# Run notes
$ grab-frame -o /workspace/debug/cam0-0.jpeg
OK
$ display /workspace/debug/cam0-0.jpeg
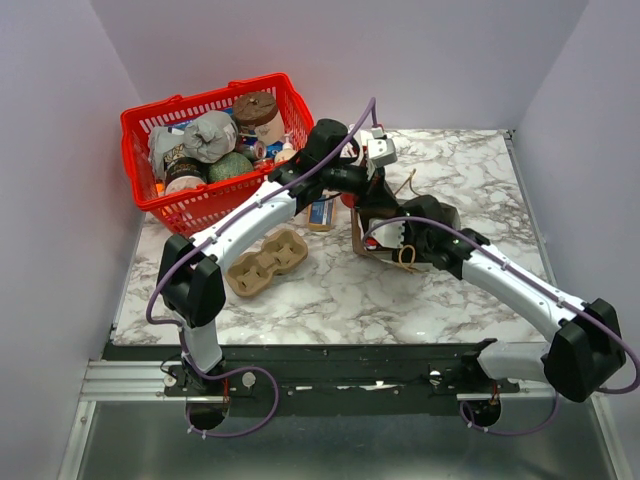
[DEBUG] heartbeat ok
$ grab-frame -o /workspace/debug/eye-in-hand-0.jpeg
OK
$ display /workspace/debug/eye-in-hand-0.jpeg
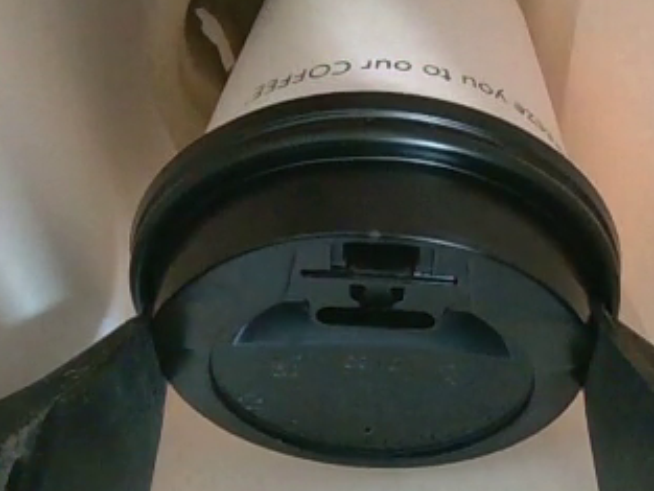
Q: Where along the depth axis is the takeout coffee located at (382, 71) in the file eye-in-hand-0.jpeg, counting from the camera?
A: 6 inches
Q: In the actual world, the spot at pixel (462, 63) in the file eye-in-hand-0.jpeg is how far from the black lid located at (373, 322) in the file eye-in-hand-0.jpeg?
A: 2 inches
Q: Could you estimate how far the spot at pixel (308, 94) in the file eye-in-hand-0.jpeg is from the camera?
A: 5 inches
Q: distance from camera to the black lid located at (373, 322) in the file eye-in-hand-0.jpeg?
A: 5 inches
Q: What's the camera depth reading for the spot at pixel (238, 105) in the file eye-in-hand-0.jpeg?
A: 6 inches
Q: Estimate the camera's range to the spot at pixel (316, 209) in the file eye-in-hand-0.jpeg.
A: 5 inches
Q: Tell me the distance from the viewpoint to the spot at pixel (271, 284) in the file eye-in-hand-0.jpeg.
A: 5 inches
